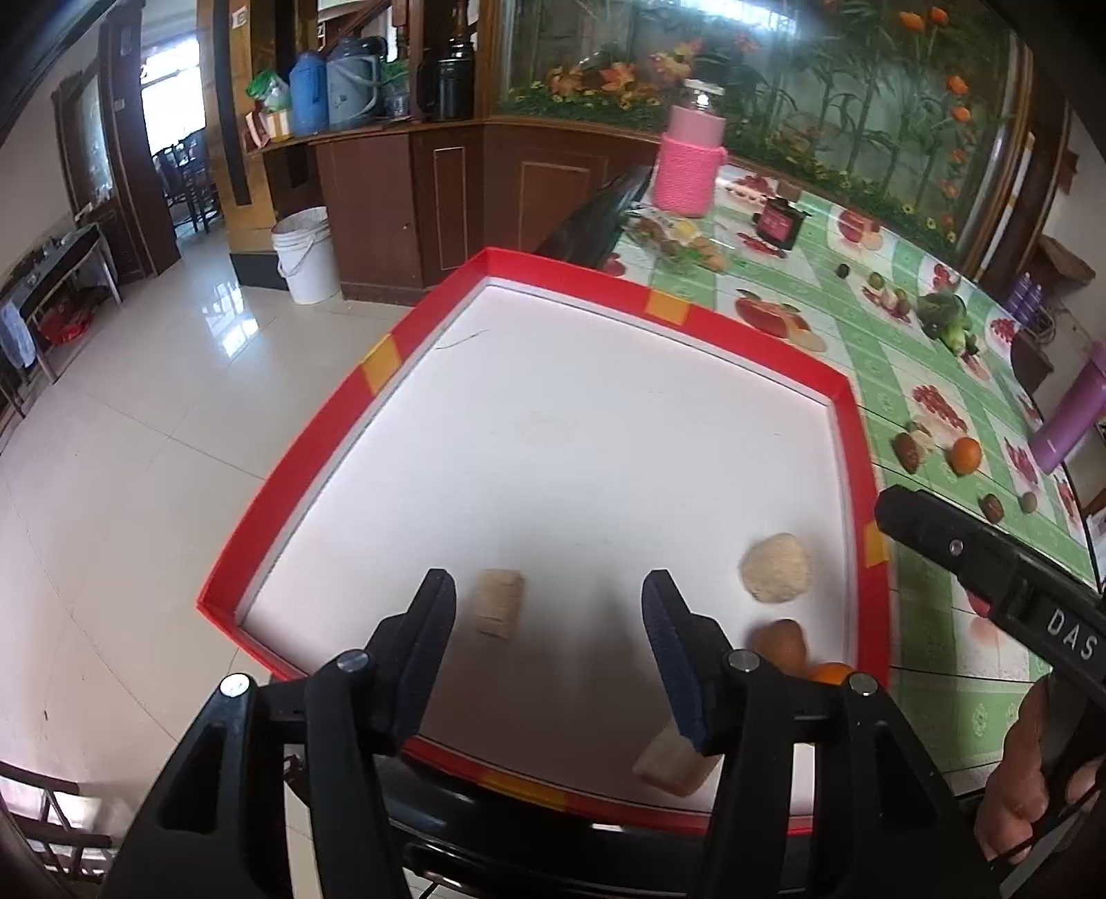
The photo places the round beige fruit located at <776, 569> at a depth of 5.9 in.
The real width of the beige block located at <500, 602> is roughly 0.7 in.
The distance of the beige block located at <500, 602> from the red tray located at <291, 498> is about 3.7 in.
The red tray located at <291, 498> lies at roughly 5.9 in from the camera.
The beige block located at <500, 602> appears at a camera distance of 5.5 in.
